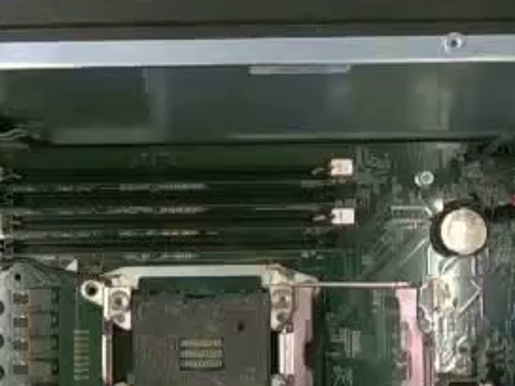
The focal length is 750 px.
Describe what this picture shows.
It shows a close view of a green computer motherboard with long memory slots, a processor socket in a metal frame and a round coin battery.

Let me know whether the coin battery at <462, 228> exceeds 1.3 centimeters in width. Yes or no?
Yes

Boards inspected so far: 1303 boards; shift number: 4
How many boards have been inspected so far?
1303 boards have been inspected so far.

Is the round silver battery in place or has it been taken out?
In place

How long would a straight line from the coin battery at <462, 228> to the object at <406, 364> be in cm?
6.3 centimeters

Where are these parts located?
They are on a green circuit board inside what looks like a computer case.

